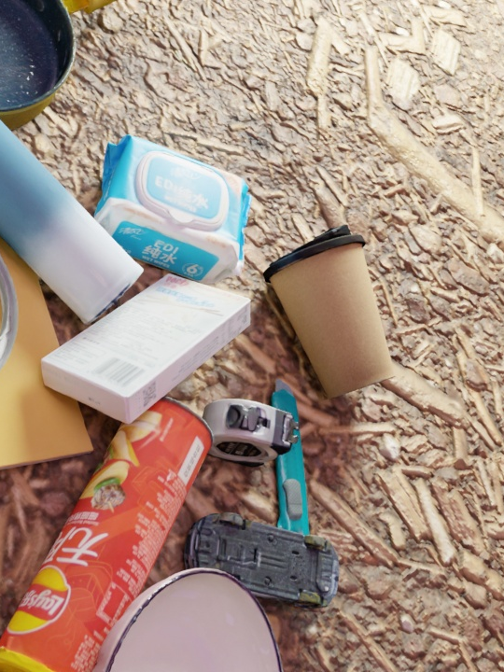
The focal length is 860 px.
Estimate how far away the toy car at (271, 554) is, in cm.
64.5
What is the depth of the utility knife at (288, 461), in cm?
70.3
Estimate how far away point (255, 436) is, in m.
0.652
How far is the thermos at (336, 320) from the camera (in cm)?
74.7
